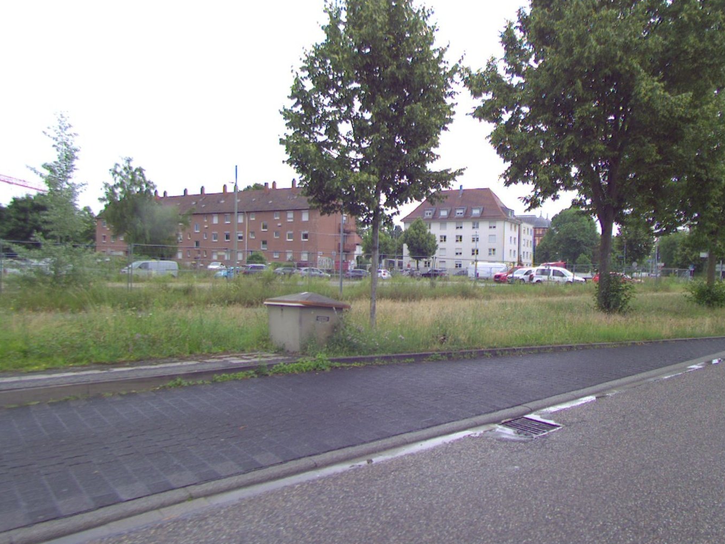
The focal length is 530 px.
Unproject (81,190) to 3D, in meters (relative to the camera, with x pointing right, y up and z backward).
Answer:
(-9.07, 2.52, -17.95)

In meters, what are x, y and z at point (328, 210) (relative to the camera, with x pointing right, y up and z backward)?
(-0.64, 1.16, -10.59)

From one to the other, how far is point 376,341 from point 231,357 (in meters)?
2.24

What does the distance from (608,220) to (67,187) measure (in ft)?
54.9

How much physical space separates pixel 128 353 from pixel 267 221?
73.7 meters

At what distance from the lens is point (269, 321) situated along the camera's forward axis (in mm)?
9259

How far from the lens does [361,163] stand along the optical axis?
36.5 ft

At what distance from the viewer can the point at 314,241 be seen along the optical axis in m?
75.3

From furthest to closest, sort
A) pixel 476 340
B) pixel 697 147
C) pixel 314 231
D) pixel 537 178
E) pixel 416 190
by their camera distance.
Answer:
pixel 314 231
pixel 697 147
pixel 537 178
pixel 416 190
pixel 476 340

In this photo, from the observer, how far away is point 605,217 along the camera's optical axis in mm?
16990

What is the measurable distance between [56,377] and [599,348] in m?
9.04

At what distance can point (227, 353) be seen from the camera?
8.27m

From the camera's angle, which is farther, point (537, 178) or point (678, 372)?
point (537, 178)

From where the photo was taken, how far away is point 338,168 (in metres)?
11.5

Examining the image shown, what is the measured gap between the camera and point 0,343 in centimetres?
785

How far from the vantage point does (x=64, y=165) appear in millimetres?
17400

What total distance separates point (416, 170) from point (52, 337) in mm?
7362

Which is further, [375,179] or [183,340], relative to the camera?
[375,179]

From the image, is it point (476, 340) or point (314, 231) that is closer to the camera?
point (476, 340)

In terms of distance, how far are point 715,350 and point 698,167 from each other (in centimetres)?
931

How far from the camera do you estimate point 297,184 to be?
10.4 meters

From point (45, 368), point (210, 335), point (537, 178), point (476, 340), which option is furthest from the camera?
point (537, 178)

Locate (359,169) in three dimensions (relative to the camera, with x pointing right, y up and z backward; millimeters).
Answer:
(-40, 1991, -10848)
